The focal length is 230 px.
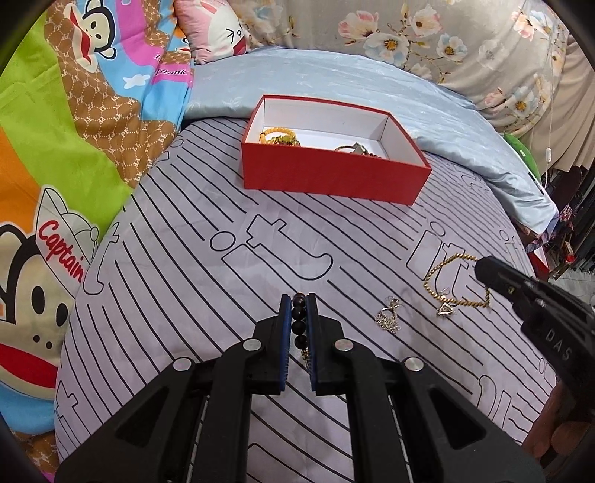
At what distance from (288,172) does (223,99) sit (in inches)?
10.49

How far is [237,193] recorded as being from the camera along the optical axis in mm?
264

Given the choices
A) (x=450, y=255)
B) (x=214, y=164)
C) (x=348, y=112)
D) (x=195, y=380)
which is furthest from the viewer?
(x=348, y=112)

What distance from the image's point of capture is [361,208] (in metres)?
0.270

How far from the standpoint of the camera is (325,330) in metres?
0.084

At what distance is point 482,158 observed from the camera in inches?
15.73

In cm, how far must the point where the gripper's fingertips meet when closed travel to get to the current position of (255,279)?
8.1

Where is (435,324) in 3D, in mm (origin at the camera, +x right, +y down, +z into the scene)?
(139, 85, 190)

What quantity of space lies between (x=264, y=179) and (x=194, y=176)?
0.101m

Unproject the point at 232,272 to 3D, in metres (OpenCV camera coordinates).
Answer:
(-0.060, 0.029, 0.202)

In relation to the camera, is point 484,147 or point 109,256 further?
point 484,147

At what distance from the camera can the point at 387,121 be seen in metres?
0.351

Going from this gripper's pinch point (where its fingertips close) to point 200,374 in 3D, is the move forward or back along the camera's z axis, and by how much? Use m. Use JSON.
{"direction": "back", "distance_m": 0.070}

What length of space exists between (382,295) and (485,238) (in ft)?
0.751

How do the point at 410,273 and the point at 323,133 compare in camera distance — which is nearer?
the point at 410,273

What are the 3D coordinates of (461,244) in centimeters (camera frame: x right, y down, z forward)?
(22.5, 0.4, 25.6)

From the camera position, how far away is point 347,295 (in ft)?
0.664

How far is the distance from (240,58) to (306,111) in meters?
0.604

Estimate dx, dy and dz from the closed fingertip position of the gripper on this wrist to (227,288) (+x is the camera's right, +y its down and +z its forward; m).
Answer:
(-0.062, 0.007, 0.062)

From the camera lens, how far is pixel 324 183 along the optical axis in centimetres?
26.3

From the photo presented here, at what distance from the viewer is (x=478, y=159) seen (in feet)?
1.271

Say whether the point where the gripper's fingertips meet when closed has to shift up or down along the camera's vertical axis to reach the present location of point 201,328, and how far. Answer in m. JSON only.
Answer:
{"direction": "down", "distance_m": 0.038}

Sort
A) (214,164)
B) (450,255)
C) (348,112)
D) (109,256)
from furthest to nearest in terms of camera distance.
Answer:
(348,112)
(214,164)
(450,255)
(109,256)

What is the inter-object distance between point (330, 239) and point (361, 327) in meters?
0.096

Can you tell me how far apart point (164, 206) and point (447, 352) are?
13.78 inches

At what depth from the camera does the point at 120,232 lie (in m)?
0.209
